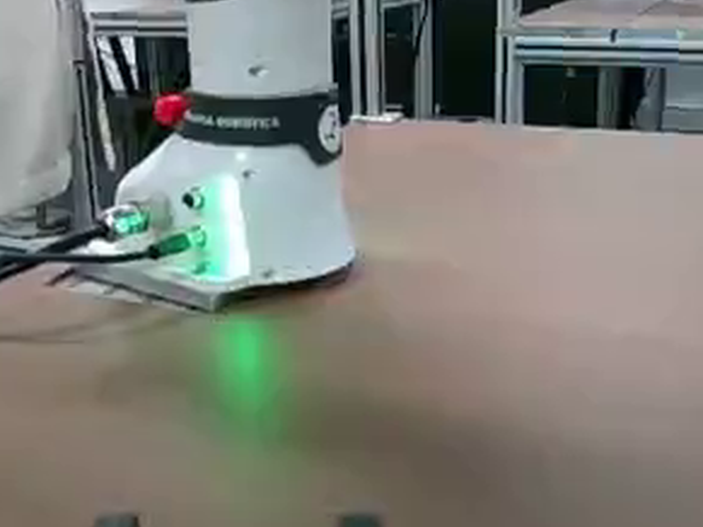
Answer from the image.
> What's the straight distance from the surface at [588, 146] over to the surface at [199, 228] in millimetres?
Around 649 millimetres.
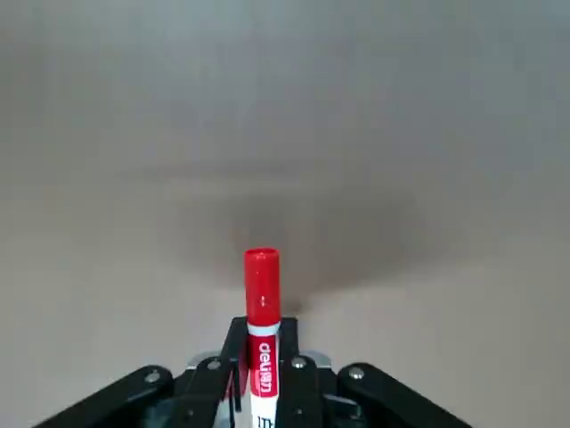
> What's the straight distance from the surface at [365, 19] over to the surface at [370, 290] in millimetres?
Around 152 millimetres.
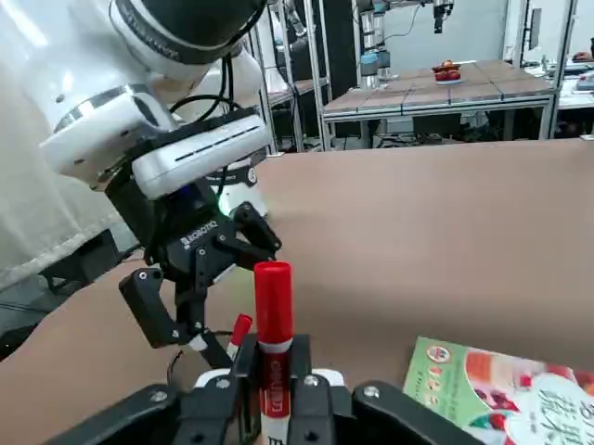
> What's the straight distance from the surface at [246, 206] over to the surface at [142, 405] in millimetres?
Around 277 millimetres.
